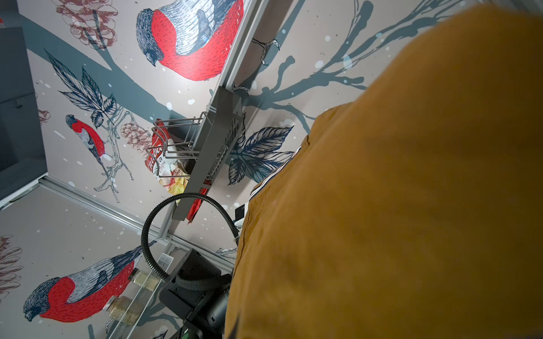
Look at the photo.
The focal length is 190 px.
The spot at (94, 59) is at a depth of 530 mm.
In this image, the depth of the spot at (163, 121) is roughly 582 mm.
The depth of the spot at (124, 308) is 657 mm.
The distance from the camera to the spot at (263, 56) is 470 mm.
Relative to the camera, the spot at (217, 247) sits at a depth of 970 mm.
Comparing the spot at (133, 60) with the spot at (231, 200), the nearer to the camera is the spot at (133, 60).
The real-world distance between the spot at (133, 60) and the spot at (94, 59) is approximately 121 mm.
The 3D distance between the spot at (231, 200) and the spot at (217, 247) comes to 340 mm.
